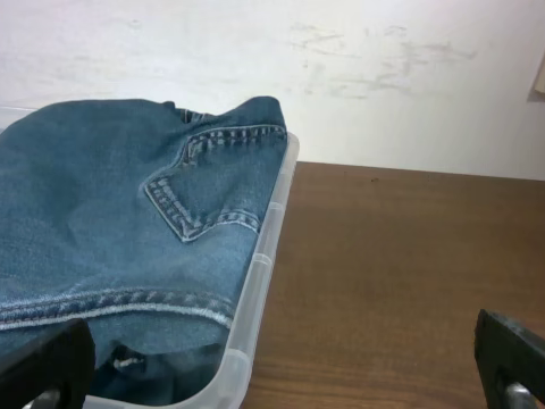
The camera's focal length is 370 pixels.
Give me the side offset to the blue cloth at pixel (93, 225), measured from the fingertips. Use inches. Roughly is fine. left: 4 inches
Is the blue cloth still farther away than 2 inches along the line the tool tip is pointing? yep
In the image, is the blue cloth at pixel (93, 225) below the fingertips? nope
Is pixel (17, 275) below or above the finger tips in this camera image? above
